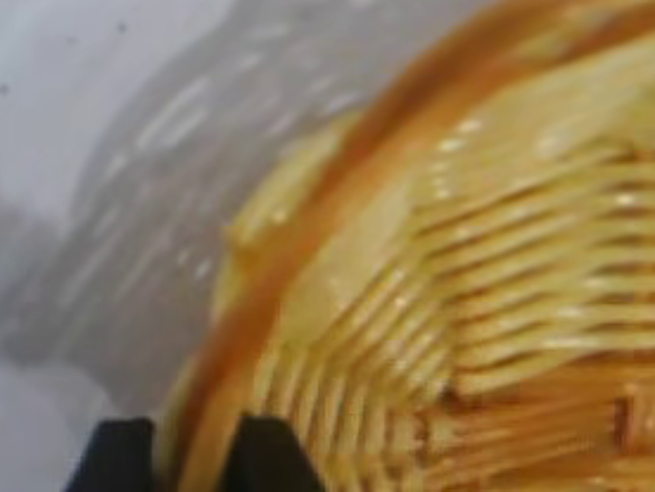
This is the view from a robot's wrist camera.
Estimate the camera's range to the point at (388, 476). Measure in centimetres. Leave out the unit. 14.0
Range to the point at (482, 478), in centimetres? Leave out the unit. 14.5
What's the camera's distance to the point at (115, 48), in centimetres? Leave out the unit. 13.2
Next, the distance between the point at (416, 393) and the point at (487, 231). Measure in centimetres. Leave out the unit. 2.0
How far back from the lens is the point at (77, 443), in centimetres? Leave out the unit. 14.5
